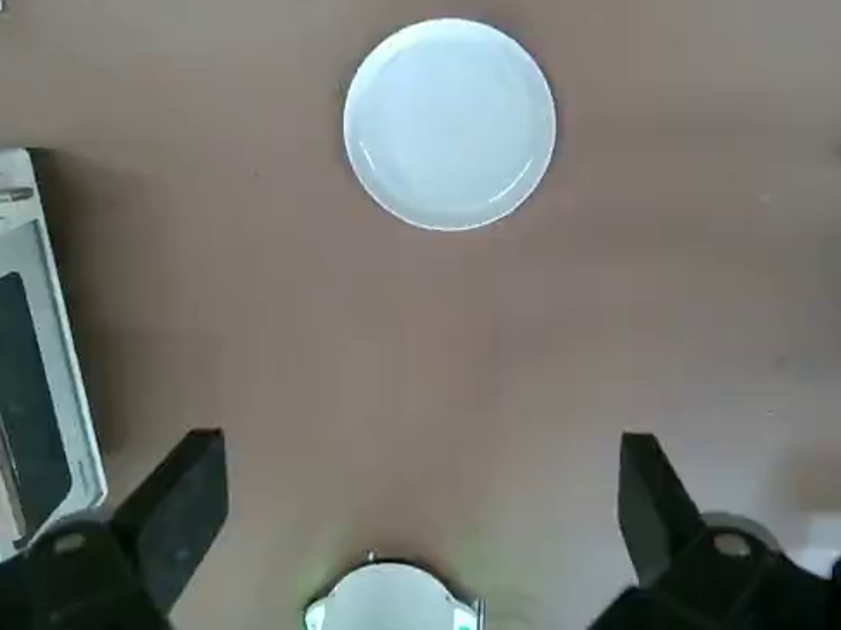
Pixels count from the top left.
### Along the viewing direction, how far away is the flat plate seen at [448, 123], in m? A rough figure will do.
Somewhere near 0.59m.

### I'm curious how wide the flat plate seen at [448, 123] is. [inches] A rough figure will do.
I'd say 7in.

